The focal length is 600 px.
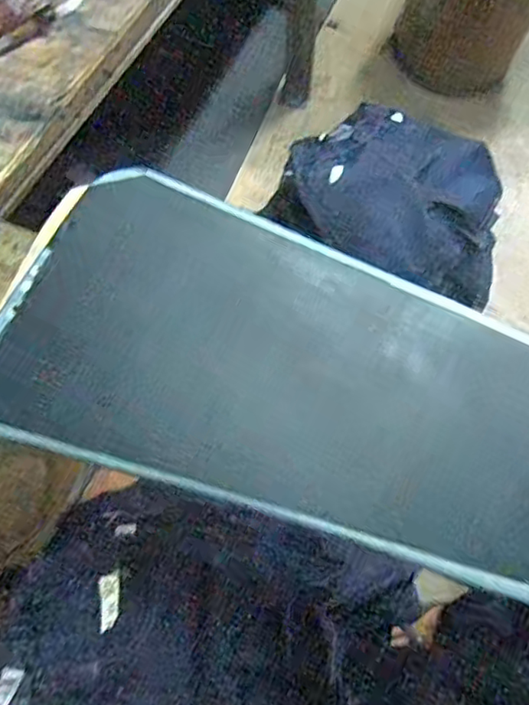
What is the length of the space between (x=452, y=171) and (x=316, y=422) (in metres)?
0.888

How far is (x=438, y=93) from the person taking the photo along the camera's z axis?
64.79 inches

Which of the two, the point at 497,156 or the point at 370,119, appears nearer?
the point at 370,119

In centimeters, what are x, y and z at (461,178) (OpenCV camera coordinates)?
(40.0, -35.4, 117.3)

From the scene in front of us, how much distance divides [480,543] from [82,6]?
0.692 metres

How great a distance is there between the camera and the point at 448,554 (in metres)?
0.436

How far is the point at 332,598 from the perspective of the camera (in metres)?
0.769

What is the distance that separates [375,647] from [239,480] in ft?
1.388

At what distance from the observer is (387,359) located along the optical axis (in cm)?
47.7

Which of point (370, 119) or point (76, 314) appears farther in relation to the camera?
point (370, 119)

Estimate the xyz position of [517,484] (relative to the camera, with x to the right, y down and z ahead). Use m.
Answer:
(0.189, 0.097, 0.456)

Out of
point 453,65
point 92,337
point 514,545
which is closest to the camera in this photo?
point 514,545

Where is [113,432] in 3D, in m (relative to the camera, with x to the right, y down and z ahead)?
(-0.113, 0.059, 0.461)

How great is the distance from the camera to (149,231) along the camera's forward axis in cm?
52.0

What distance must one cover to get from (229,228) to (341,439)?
205 mm

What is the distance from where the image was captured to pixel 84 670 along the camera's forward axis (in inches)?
26.57

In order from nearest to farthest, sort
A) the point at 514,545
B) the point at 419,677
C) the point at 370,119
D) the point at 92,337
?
the point at 514,545
the point at 92,337
the point at 419,677
the point at 370,119

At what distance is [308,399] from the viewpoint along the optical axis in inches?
18.63

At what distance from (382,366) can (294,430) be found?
0.284 ft

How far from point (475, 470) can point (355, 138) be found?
2.886 feet

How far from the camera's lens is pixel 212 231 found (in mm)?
520

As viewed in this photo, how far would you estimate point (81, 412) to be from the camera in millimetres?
467

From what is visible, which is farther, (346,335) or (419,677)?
(419,677)
